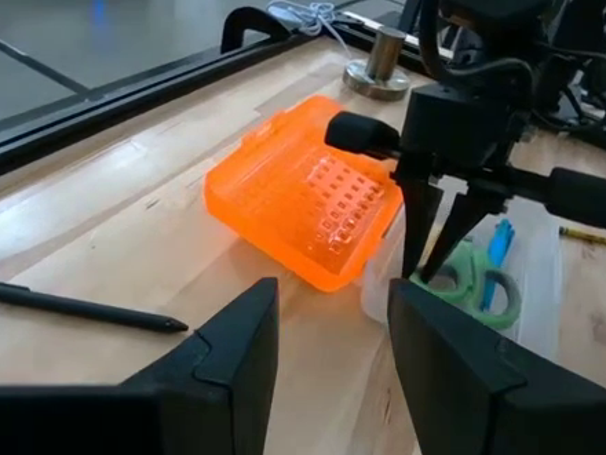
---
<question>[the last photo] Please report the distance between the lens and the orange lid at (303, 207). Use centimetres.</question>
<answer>39.2 cm</answer>
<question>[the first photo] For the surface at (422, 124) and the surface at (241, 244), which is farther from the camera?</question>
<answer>the surface at (241, 244)</answer>
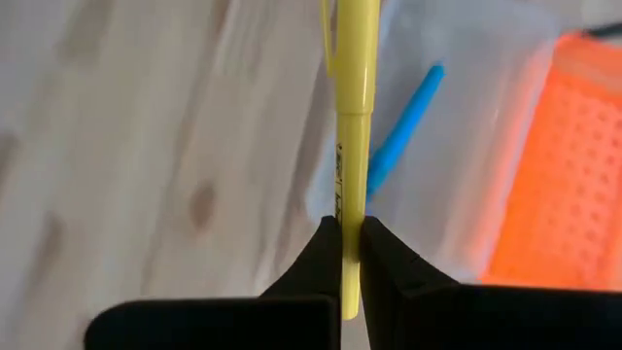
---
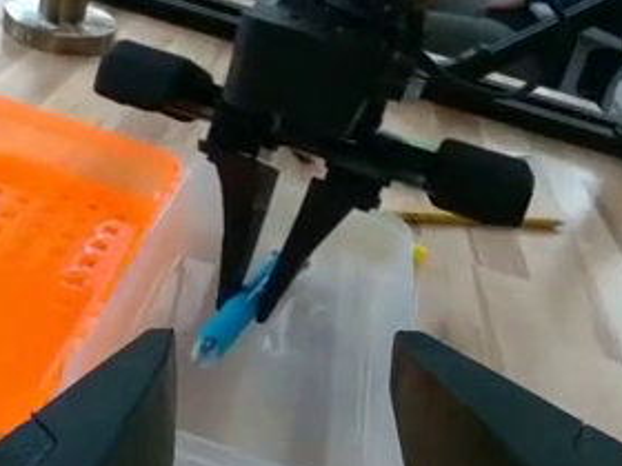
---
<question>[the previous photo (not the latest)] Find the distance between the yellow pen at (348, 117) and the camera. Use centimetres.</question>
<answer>8.8 cm</answer>
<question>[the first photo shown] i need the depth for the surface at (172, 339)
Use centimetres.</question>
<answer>27.7 cm</answer>
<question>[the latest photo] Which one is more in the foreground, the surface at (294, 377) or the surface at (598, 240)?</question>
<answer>the surface at (294, 377)</answer>
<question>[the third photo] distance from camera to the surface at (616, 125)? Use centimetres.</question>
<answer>79.0 cm</answer>
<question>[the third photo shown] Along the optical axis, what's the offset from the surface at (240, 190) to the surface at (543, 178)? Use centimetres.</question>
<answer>34.7 cm</answer>
